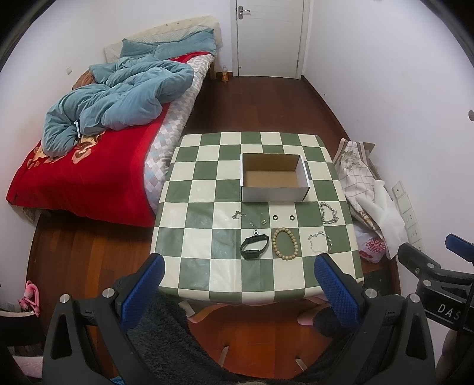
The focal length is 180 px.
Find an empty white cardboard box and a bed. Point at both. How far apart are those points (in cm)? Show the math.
Empty white cardboard box: pixel (274, 176), depth: about 56.1 cm
Bed: pixel (89, 166), depth: about 55.7 cm
Offset in the image plane: about 73.8 cm
Depth offset = 56.1 - 55.7 = 0.4 cm
Distance = sqrt(offset in the image plane^2 + depth offset^2) = sqrt(73.8^2 + 0.4^2) = 73.8 cm
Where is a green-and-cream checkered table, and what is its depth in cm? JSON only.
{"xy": [207, 266], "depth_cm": 42.1}
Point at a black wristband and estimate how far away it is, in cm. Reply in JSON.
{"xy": [255, 246], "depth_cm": 44.7}
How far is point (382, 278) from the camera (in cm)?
72.9
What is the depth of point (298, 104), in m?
1.654
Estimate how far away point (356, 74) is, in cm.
92.0
